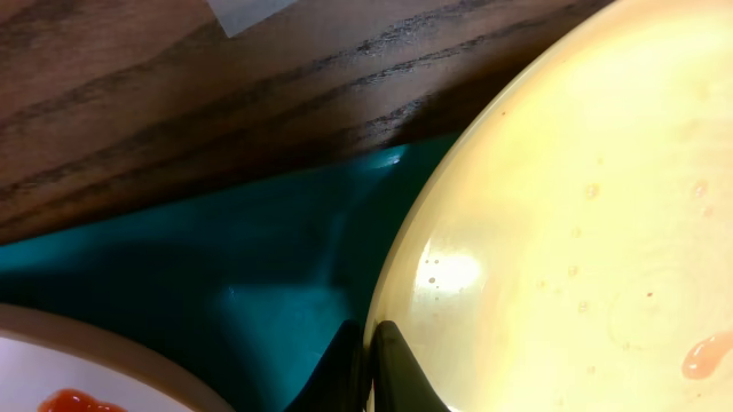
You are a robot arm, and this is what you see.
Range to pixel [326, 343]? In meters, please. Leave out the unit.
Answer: 0.115
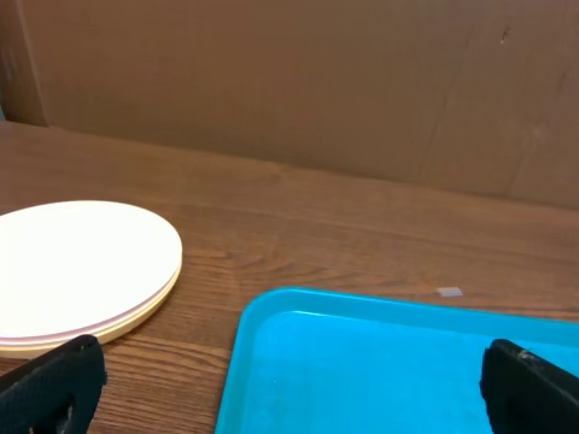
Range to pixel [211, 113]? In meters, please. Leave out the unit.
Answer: 0.612
